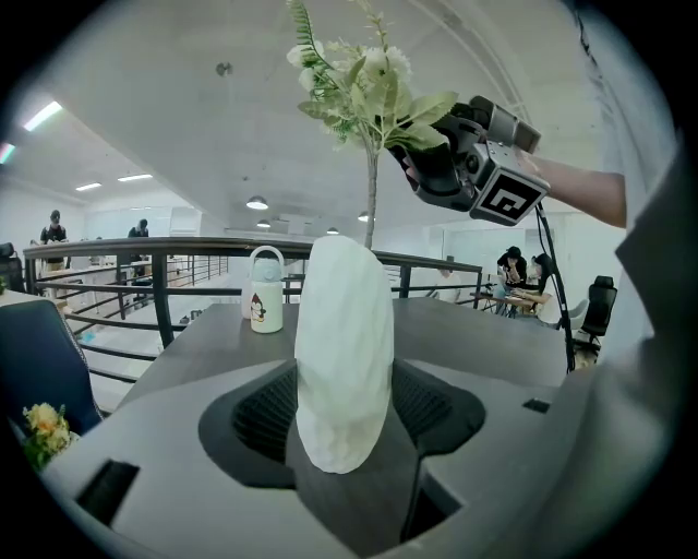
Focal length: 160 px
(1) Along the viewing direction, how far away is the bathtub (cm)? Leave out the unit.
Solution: can't see any bathtub
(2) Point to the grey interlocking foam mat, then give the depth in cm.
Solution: not found
(3) Of the two, point (382, 351) and point (331, 169), which one is farther back?
Solution: point (331, 169)
(4) Point to a vase.
Solution: (343, 359)
(5) Please give distance of point (260, 263) from point (259, 313). Answer in cm. Leave out the unit.
Solution: 12.3
